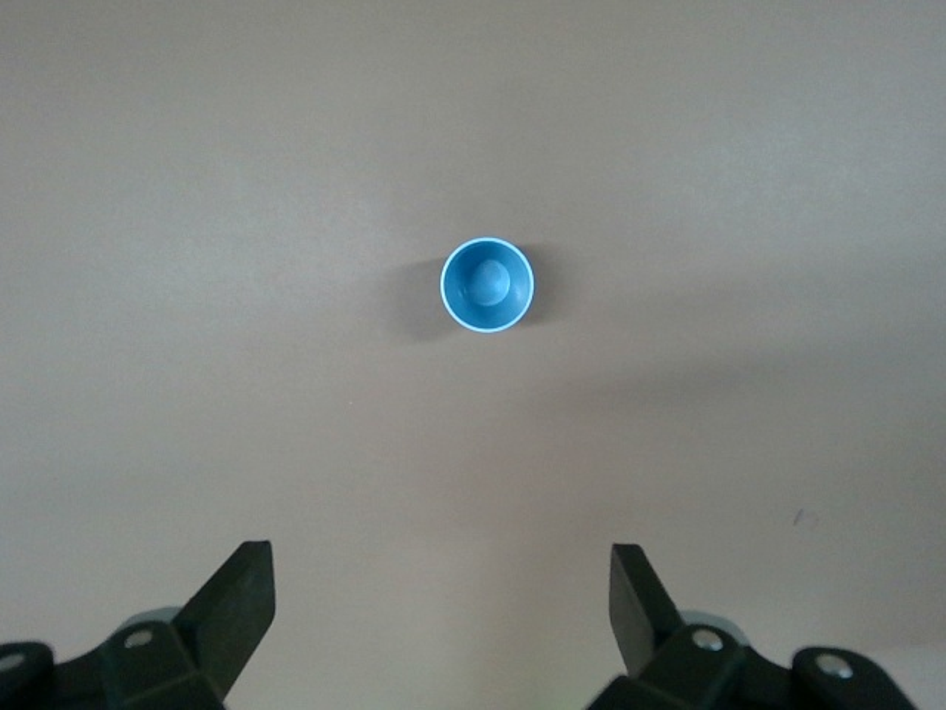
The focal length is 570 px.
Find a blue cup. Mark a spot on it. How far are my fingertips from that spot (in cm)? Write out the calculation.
Where the fingertips would meet: pixel (441, 578), depth ~ 16.4 cm
Blue cup: pixel (488, 281), depth ~ 57.1 cm
Forward = object depth - fingertip depth = 57.1 - 16.4 = 40.7 cm
Right of the fingertips ~ 2.1 cm
Down from the fingertips ~ -14.1 cm
Total distance = sqrt(forward**2 + right**2 + down**2) = sqrt(40.7**2 + 2.1**2 + (-14.1)**2) = 43.1 cm
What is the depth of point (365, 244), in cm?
57.8
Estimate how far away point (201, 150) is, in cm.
56.3
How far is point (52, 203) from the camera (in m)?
0.570
